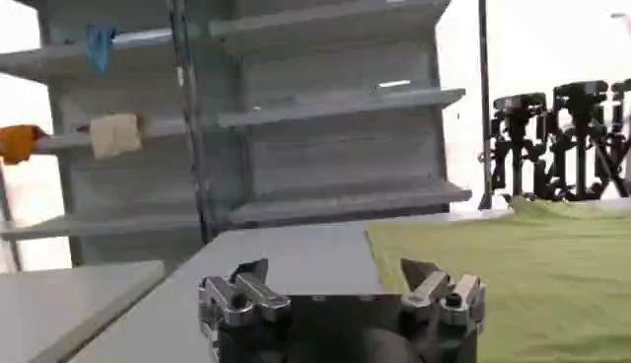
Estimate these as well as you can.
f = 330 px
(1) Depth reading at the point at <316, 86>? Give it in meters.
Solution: It's roughly 1.53m from the lens.
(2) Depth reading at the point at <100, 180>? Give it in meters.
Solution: It's roughly 1.62m from the lens.
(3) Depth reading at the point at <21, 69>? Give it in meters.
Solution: It's roughly 1.32m from the lens.
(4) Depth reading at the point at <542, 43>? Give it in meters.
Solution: It's roughly 1.61m from the lens.
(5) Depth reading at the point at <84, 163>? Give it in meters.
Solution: It's roughly 1.61m from the lens.
